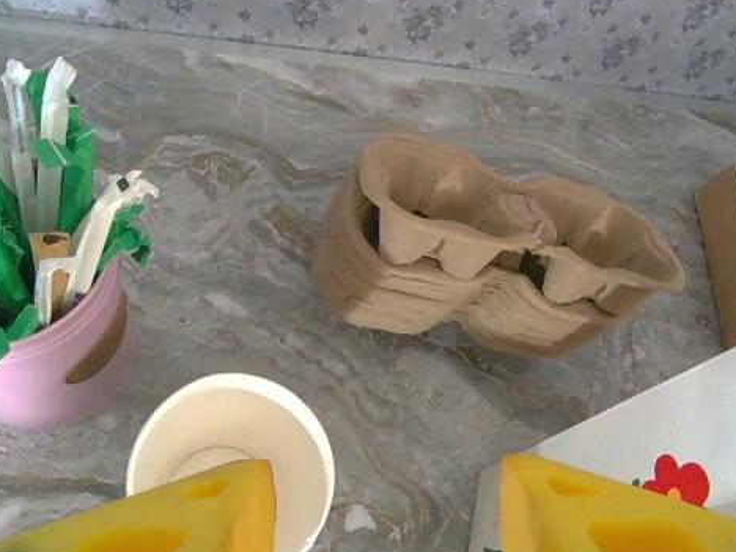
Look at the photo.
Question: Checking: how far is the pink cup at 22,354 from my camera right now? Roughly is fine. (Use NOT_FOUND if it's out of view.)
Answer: 0.28 m

